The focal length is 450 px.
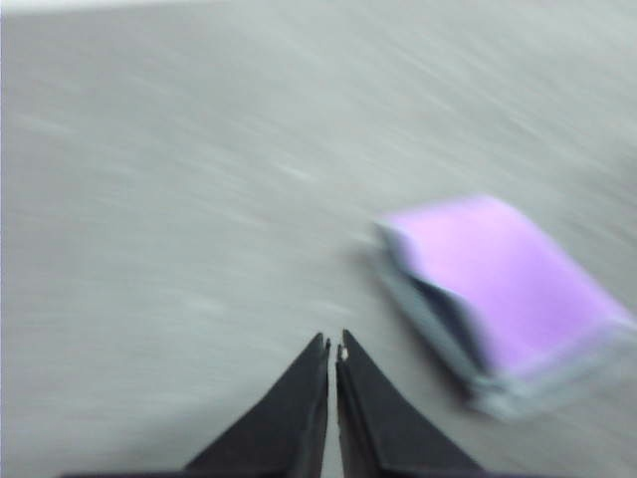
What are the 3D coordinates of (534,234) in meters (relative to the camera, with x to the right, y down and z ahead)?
(0.152, -0.003, 0.338)

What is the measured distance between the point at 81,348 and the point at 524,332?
0.262 metres

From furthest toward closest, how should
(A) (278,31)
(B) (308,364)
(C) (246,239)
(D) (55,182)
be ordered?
(A) (278,31) > (D) (55,182) > (C) (246,239) > (B) (308,364)

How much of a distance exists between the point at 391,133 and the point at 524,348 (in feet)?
0.826

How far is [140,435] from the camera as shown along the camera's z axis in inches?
8.99

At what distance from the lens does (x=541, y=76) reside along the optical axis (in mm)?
568

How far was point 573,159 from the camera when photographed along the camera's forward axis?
1.446 feet

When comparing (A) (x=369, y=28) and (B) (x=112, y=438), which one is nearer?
(B) (x=112, y=438)

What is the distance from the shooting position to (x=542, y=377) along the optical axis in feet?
0.844

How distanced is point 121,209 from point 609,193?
0.411 metres

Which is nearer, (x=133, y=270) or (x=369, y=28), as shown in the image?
(x=133, y=270)

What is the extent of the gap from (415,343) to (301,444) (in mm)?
214

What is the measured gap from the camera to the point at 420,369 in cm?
26.6

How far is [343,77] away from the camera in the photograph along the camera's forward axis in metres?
0.529

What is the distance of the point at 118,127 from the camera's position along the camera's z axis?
420 millimetres

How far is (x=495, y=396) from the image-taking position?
24.7 cm

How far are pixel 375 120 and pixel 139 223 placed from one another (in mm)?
252

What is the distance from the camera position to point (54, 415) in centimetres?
23.2

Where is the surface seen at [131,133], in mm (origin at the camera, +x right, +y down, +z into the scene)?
(-182, -95, 415)

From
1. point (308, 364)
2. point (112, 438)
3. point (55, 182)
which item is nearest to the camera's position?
point (308, 364)

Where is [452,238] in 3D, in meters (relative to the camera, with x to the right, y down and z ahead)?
(0.086, 0.000, 0.322)

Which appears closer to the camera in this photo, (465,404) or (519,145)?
(465,404)

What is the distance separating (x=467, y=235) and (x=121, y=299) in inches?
9.33
